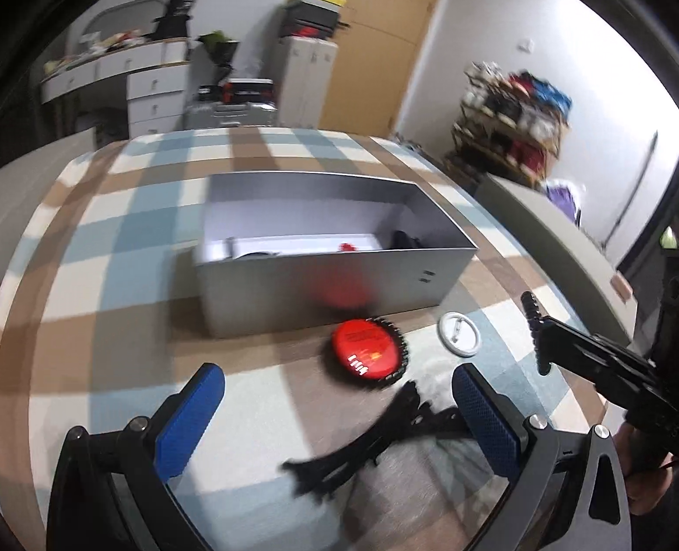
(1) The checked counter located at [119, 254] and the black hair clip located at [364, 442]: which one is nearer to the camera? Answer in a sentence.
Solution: In this photo, of the checked counter located at [119, 254] and the black hair clip located at [364, 442], the one closer to the camera is the black hair clip.
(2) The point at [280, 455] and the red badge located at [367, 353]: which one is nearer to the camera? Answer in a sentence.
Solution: In this photo, of the point at [280, 455] and the red badge located at [367, 353], the one closer to the camera is the point at [280, 455].
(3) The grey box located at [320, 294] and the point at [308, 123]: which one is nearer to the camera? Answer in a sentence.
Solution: In this photo, of the grey box located at [320, 294] and the point at [308, 123], the one closer to the camera is the grey box located at [320, 294].
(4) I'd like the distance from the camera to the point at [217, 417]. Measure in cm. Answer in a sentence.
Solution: Seen from the camera, the point at [217, 417] lies at a depth of 11.9 centimetres.
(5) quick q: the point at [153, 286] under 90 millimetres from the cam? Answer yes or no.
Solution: no
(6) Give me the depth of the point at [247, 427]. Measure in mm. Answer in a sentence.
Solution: In camera coordinates, the point at [247, 427] has a depth of 120 millimetres.
